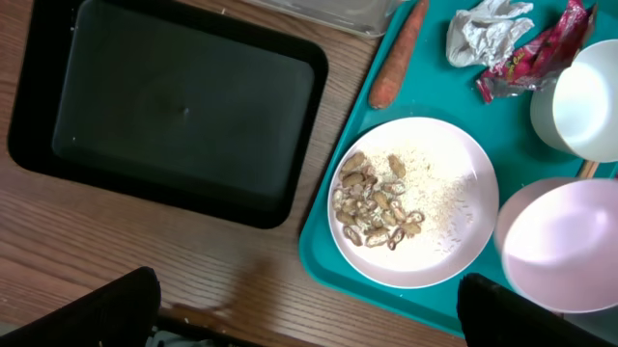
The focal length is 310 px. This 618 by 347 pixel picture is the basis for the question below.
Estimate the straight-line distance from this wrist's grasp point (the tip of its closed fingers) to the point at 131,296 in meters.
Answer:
0.048

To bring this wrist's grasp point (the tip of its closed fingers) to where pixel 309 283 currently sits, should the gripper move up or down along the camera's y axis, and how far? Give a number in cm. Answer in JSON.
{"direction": "down", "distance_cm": 9.1}

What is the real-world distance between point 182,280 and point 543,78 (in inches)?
16.77

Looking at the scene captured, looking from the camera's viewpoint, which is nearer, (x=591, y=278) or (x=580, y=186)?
(x=580, y=186)

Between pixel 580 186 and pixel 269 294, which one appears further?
pixel 269 294

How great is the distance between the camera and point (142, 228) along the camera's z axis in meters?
0.338

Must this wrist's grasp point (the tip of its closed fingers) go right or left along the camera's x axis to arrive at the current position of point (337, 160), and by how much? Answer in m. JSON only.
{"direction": "right", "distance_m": 0.030}

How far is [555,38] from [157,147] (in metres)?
0.428

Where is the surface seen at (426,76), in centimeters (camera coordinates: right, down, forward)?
(12.6, -10.7, 33.9)

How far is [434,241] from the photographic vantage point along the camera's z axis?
0.355 m

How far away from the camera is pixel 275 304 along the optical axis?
35.8cm

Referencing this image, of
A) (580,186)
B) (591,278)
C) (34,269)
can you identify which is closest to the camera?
(580,186)

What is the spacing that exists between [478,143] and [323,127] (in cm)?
17.7

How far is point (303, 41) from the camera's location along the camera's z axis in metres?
0.290

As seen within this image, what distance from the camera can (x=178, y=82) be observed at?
0.322 m

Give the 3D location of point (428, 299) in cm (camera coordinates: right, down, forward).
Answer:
(14.0, 14.7, 36.8)

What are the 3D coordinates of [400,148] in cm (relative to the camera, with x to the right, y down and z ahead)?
(9.7, -2.8, 33.8)

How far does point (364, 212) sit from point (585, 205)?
0.213 metres

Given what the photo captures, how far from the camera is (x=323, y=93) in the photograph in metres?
0.336

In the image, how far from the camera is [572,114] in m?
0.339

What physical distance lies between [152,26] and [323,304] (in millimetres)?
351

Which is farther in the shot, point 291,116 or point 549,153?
point 549,153

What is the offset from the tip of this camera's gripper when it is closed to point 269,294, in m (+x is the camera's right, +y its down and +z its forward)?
(-0.044, 0.103, 0.261)

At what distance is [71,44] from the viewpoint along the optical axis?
31.2cm

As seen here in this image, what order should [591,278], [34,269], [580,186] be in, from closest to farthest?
[580,186] < [591,278] < [34,269]

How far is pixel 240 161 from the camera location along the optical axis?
1.100 feet
